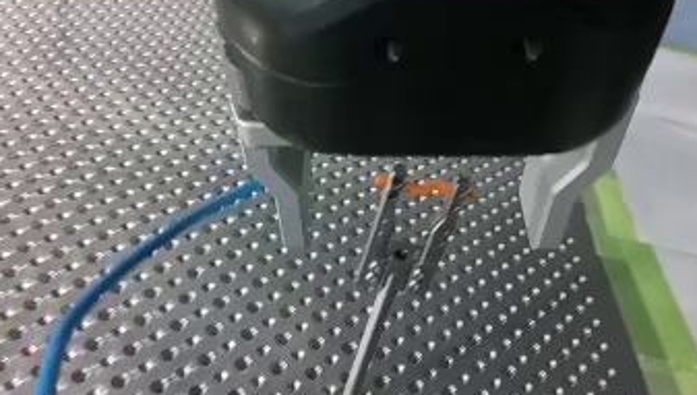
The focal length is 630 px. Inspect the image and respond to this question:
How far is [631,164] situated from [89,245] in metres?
0.48

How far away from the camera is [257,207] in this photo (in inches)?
17.80

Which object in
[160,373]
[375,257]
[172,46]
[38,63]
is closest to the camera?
[375,257]

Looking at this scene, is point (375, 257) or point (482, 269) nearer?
point (375, 257)

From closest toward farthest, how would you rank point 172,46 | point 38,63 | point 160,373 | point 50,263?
point 160,373 < point 50,263 < point 38,63 < point 172,46

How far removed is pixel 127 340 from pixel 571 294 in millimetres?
296

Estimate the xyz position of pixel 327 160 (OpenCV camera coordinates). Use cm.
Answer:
(-1.7, -3.0, 50.8)

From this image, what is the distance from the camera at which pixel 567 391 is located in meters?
0.38

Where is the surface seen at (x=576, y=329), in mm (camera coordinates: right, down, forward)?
(154, 89, 419)

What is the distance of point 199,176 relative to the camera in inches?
18.31

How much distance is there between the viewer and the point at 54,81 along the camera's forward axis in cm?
51.8

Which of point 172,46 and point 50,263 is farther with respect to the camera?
point 172,46

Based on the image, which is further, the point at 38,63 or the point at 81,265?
the point at 38,63

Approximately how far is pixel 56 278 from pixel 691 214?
51.5cm

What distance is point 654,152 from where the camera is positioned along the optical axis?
0.63m

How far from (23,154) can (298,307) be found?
0.23 meters

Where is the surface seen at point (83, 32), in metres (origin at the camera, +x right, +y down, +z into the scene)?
(-0.240, -0.150, 0.585)

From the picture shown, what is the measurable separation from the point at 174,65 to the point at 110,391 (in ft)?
1.08

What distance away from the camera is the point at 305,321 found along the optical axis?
1.256 ft

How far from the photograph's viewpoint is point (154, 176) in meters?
0.46

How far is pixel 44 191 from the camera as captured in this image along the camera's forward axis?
1.400 ft

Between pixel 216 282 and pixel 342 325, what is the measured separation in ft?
0.27

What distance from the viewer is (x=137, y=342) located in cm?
35.2
